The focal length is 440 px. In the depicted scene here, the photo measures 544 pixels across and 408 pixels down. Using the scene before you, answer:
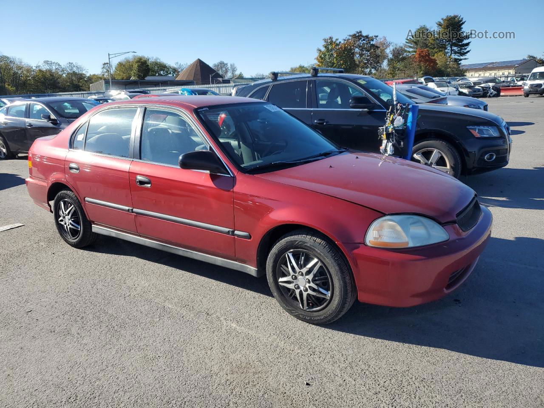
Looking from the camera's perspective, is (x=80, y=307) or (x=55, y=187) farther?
(x=55, y=187)

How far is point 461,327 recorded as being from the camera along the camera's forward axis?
3.08 meters

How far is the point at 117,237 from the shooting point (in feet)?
14.8

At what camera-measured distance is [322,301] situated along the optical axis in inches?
123

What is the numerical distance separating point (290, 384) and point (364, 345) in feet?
2.09

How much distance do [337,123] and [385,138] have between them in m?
1.30

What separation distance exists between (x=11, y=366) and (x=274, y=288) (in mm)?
1823

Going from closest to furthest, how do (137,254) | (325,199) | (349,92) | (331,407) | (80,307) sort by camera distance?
1. (331,407)
2. (325,199)
3. (80,307)
4. (137,254)
5. (349,92)

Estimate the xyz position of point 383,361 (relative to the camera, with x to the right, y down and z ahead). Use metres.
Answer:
(0.71, 0.99, 2.76)

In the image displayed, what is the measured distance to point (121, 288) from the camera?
12.8 ft

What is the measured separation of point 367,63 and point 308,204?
70.6 metres

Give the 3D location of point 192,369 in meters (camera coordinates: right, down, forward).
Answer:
(-0.50, 1.03, 2.72)

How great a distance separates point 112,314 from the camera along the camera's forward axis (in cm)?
345

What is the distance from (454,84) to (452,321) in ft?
123

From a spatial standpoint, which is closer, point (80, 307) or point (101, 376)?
point (101, 376)

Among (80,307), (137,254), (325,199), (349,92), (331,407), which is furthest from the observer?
(349,92)

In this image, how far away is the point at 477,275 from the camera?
3.83m

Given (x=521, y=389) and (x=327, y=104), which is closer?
(x=521, y=389)

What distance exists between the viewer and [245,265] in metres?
3.48

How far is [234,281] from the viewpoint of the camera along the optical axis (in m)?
3.98

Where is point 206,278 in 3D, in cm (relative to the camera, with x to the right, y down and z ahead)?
(-61, 69, 407)

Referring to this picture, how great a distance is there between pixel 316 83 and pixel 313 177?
173 inches

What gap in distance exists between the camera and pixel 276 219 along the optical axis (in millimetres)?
3133
